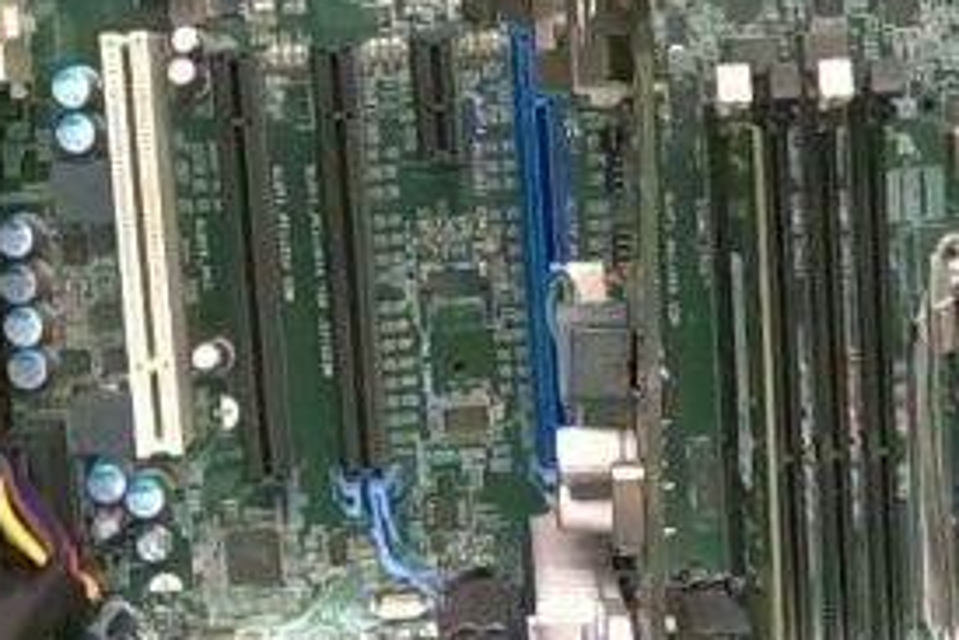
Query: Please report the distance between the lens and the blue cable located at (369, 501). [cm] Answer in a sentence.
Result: The camera is 28.6 cm from the blue cable located at (369, 501).
